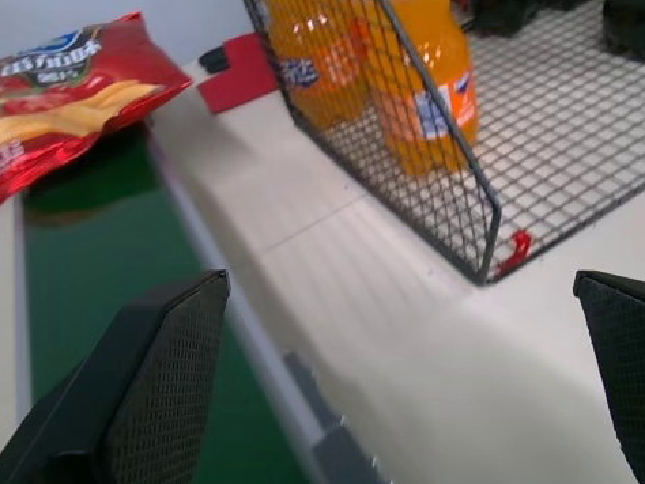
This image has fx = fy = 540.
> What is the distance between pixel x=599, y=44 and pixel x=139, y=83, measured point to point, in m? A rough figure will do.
about 0.34 meters
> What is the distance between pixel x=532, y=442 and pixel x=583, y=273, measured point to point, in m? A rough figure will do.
about 0.13 meters
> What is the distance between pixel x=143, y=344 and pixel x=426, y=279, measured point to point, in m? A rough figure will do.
about 0.23 meters
